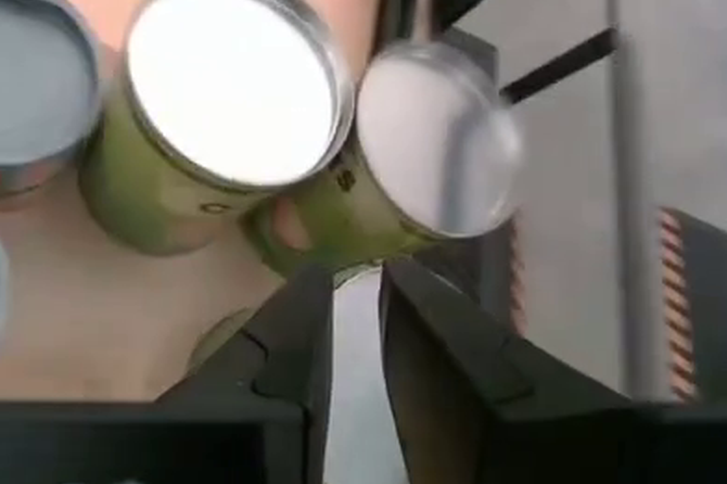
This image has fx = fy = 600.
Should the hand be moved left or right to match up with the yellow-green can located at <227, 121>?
Left.
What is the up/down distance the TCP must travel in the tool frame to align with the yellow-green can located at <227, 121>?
12 millimeters up.
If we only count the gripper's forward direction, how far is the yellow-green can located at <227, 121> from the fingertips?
73 millimeters.
